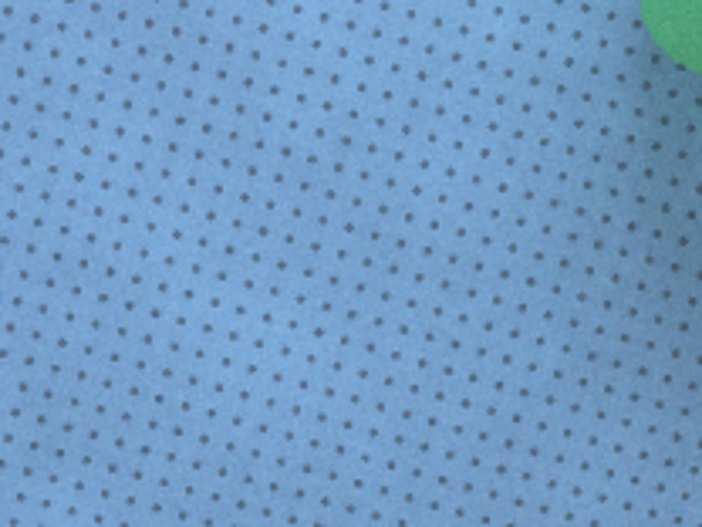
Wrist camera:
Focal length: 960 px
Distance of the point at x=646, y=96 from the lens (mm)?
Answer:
293
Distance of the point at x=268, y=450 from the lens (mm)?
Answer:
283
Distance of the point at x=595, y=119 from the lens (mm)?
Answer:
293
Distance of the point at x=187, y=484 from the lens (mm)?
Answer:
281
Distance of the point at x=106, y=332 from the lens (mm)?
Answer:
283
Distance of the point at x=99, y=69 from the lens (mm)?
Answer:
287
